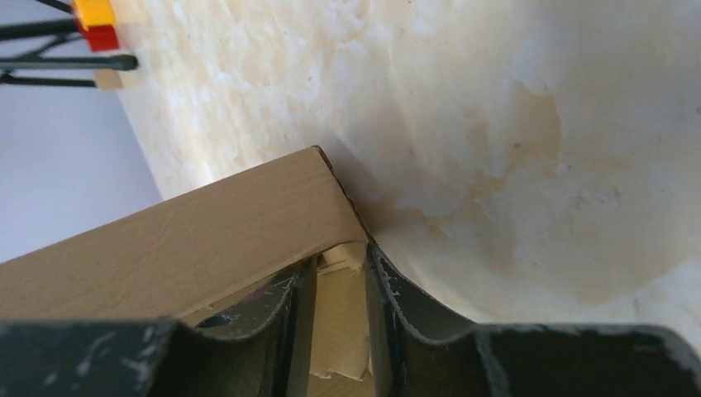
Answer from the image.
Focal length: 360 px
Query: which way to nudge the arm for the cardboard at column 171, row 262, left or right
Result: Left
